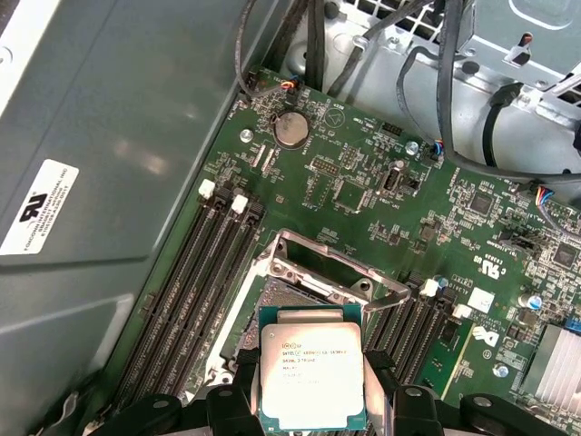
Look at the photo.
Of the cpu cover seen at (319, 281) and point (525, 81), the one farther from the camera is the cpu cover seen at (319, 281).
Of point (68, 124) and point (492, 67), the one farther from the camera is point (492, 67).
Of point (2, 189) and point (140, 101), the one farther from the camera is point (140, 101).
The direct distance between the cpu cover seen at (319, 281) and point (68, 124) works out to 14.6 centimeters.
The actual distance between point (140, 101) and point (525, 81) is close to 15.4 centimeters.
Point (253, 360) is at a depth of 13.5 centimeters.
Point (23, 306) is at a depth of 12.1 centimeters.
